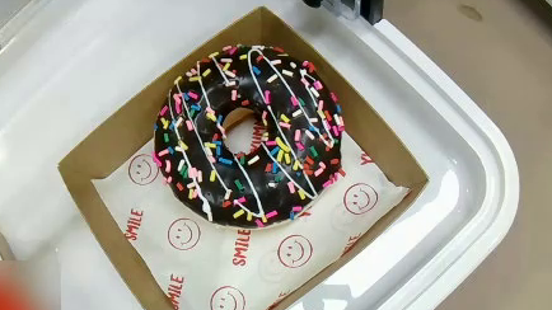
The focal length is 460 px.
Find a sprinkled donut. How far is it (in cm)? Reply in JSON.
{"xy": [260, 187], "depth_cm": 21.1}
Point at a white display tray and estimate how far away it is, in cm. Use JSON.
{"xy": [135, 8], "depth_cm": 27.9}
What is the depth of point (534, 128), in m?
0.232
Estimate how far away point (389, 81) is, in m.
0.233
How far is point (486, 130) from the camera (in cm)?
21.0
